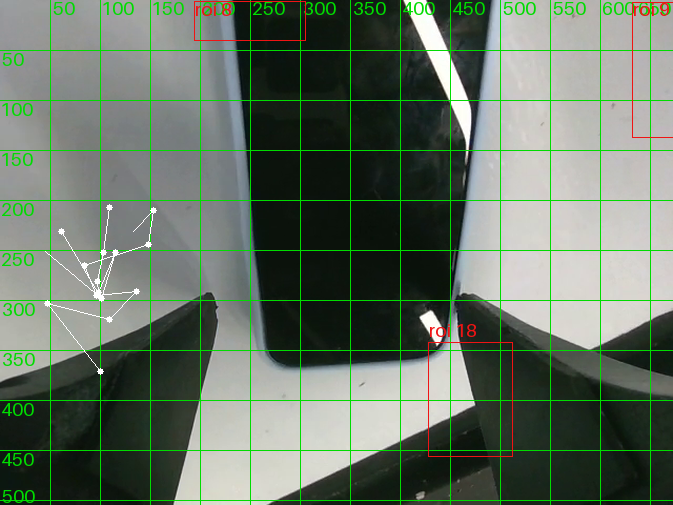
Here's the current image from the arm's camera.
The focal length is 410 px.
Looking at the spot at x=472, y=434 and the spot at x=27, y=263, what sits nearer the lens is the spot at x=27, y=263.
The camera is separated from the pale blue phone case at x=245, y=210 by 14.1 cm.
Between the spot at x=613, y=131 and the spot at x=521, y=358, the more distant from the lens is the spot at x=613, y=131.
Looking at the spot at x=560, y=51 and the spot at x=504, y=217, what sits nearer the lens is the spot at x=560, y=51.
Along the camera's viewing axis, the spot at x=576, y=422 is 7.3 cm out.
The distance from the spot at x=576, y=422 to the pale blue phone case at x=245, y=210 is 11.1 cm.
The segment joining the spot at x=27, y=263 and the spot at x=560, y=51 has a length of 19.2 cm.
